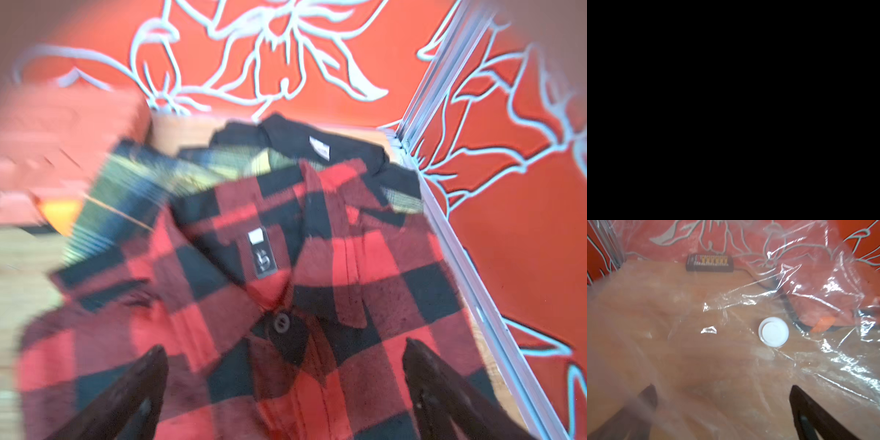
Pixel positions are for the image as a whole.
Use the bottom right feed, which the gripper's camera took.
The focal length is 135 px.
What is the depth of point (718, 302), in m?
0.327
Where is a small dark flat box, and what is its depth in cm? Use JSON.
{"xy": [708, 262], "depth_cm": 40.4}
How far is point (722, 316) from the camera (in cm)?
30.0
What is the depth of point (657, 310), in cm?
30.7
